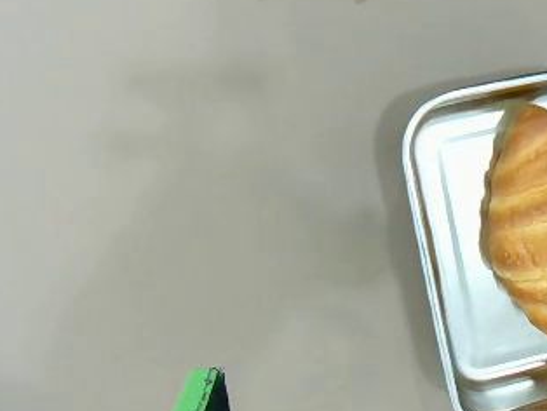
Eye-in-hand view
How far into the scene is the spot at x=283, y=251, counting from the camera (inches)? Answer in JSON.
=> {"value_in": 14.2}
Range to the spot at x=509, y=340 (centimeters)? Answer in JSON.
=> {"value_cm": 35.4}
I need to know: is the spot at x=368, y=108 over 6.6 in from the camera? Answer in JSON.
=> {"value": true}
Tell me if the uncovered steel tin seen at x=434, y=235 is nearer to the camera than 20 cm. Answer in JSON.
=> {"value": false}
